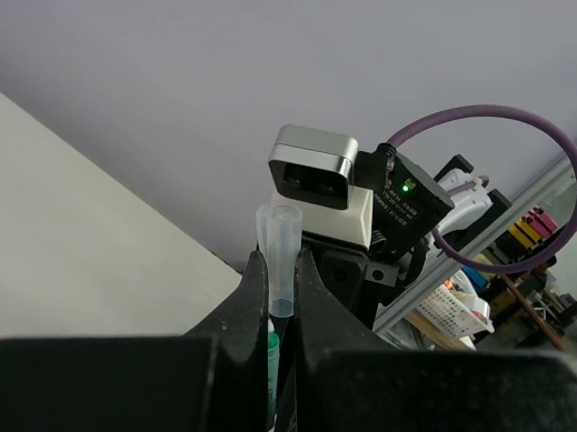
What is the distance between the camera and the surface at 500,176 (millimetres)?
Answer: It's about 802mm away.
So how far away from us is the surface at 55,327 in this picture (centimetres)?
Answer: I'd say 48.0cm.
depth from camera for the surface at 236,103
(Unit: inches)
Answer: Close to 30.4in.
